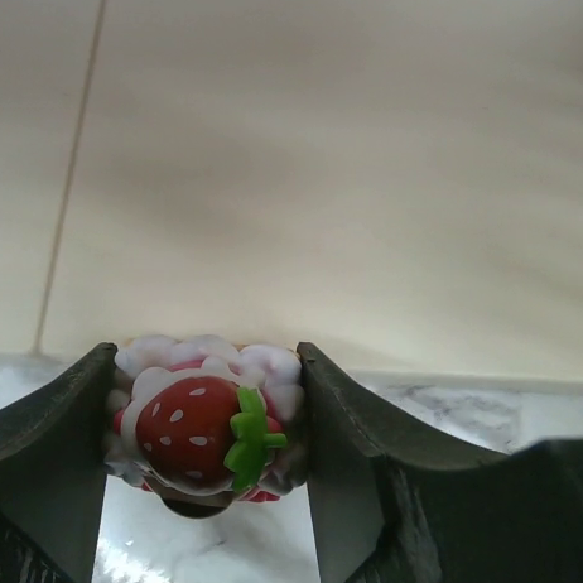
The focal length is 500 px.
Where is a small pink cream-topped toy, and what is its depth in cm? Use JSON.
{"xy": [206, 433], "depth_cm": 9.8}
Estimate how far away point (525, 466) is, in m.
0.039
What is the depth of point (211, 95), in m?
0.205
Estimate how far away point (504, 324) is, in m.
0.163
